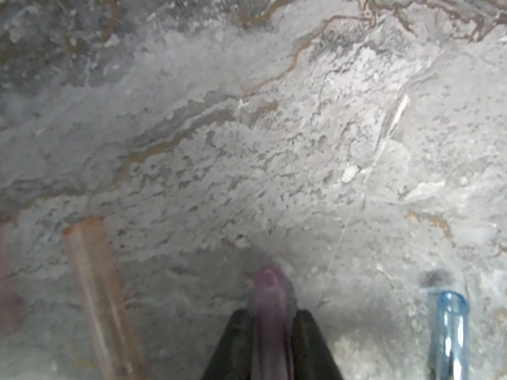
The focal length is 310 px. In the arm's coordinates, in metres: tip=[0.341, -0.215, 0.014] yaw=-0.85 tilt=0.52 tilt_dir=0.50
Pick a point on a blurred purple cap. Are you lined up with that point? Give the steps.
Blurred purple cap: at (270, 292)
Spot straight below the gripper: (274, 332)
Error right in the image ≈ -0.001 m
Error up in the image ≈ 0.011 m
Image right, in the arm's axes = (cos(yaw), sin(yaw)) = (cos(-0.85), sin(-0.85)) = (0.660, -0.751)
Image up, in the arm's axes = (-sin(yaw), cos(yaw)) = (0.751, 0.660)
Move = error right × image right + error up × image up = -0.001 × (0.660, -0.751) + 0.011 × (0.751, 0.660) = (0.008, 0.008) m
Target = tip + move = (0.341, -0.215) + (0.008, 0.008) = (0.349, -0.207) m
Length of the move = √(0.008² + 0.008²) = 0.011 m
Lined up (within 0.02 m)? 0.011 < 0.02, so yes
